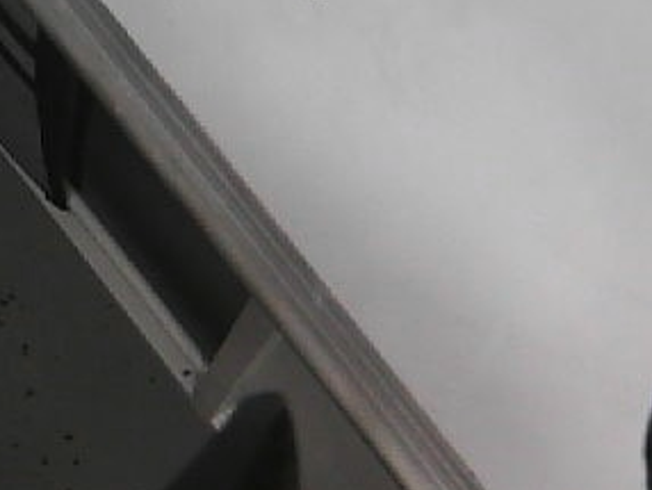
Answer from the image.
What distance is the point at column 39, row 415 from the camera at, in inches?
Its depth is about 44.0 in.

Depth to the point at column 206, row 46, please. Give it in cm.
It's roughly 33.3 cm from the lens.

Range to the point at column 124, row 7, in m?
Its depth is about 0.343 m.

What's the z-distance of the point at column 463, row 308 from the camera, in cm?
The point at column 463, row 308 sits about 31.4 cm away.

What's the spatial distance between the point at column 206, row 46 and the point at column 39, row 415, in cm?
It comes to 84.5 cm.

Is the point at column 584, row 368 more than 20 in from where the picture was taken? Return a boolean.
false

